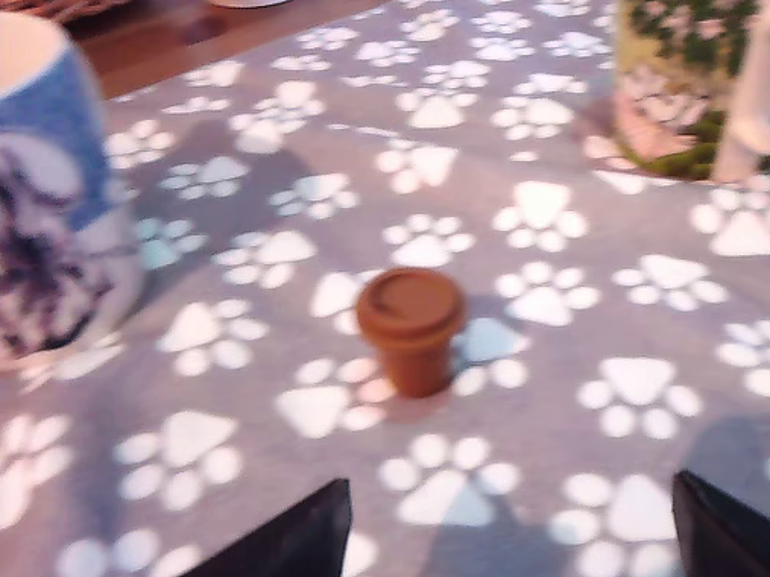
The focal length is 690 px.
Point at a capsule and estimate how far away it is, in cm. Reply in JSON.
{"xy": [409, 330], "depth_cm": 17.2}
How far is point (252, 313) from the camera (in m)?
0.219
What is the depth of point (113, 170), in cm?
20.8
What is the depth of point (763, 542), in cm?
10.0
